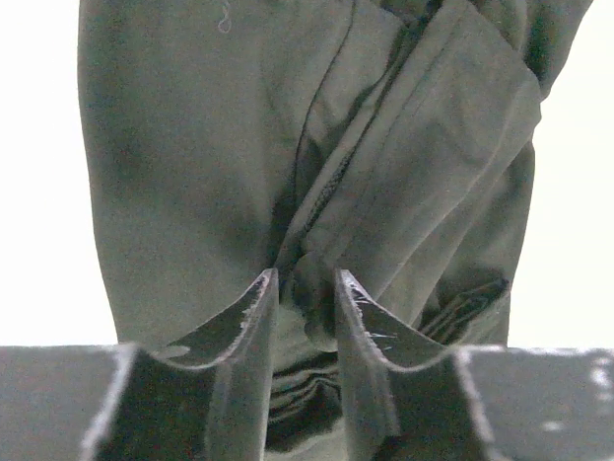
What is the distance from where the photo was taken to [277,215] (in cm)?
15.8

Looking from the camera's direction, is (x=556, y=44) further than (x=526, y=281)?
No

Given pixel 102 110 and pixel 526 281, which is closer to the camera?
pixel 102 110

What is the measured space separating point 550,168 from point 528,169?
35 mm

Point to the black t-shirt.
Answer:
(188, 141)

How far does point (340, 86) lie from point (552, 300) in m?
0.251

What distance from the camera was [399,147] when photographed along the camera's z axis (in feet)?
0.511

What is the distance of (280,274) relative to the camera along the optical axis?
15.4 cm

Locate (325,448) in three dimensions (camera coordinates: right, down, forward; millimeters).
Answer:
(9, 112, 193)

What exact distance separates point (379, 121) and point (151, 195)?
0.092 metres

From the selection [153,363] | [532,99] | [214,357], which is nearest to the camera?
[153,363]

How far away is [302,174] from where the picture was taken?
6.19 inches

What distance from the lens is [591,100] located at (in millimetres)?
243

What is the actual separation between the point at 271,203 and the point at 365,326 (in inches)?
3.09

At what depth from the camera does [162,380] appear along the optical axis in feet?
0.132

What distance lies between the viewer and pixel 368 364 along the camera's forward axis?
0.064m

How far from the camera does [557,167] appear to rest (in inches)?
9.63

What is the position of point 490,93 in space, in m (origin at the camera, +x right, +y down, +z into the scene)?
(0.079, -0.060, 0.165)
